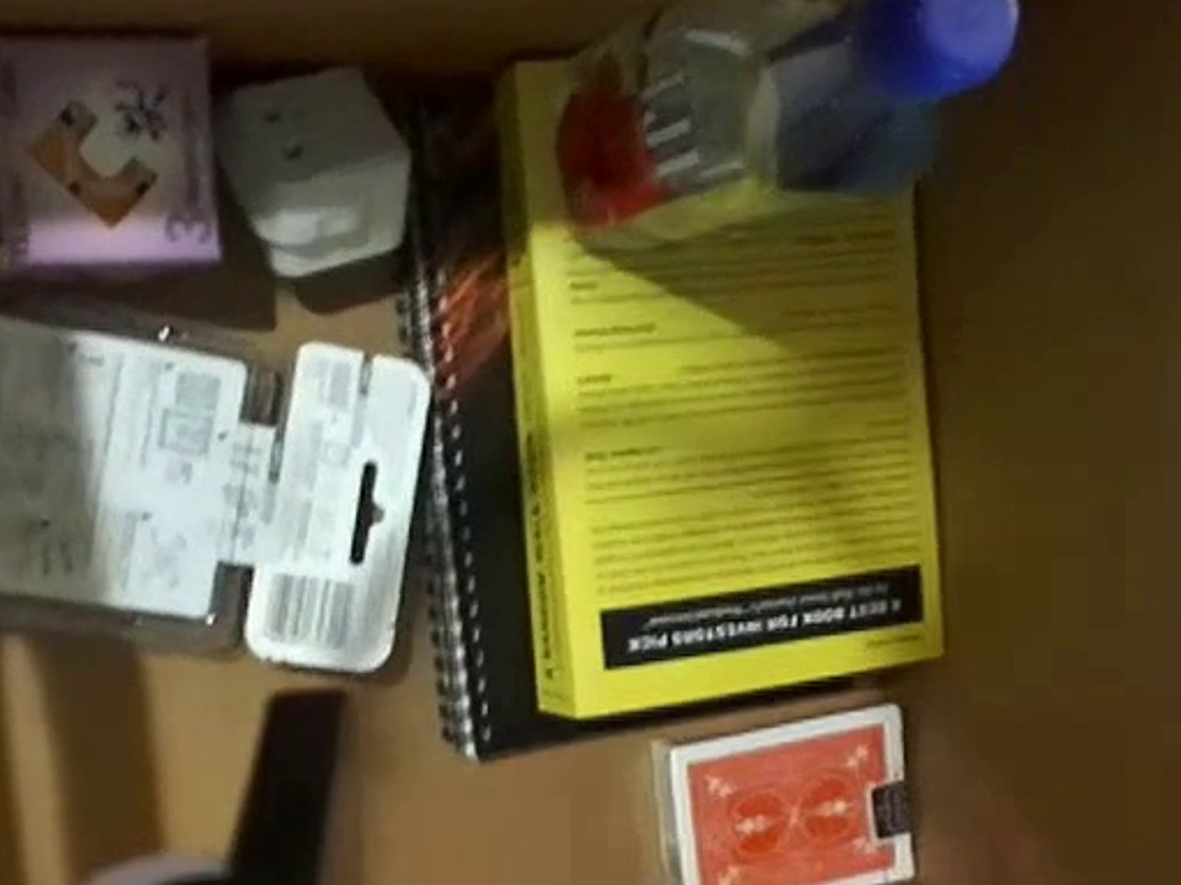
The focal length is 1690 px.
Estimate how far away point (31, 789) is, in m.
0.535
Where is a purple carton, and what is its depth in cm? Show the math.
Pixel: (95, 146)
Edges: (95, 32), (107, 266)
Size in the image = √((107 - 95)² + (266 - 32)²) = 234 px
Physical size ≈ 6.3 cm
Depth = focal length × physical size / size in the image = 1690 × 6.3 / 234 = 45.5 cm
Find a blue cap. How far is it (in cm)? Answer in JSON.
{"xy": [948, 28], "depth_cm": 37.2}
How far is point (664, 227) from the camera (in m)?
0.494
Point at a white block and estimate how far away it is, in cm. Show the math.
Pixel: (315, 176)
Edges: (298, 75), (336, 277)
Size in the image = √((336 - 298)² + (277 - 75)²) = 206 px
Physical size ≈ 6.1 cm
Depth = focal length × physical size / size in the image = 1690 × 6.1 / 206 = 50.0 cm
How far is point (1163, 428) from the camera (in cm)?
48.0
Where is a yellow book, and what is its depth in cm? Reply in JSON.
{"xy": [726, 430], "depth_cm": 56.2}
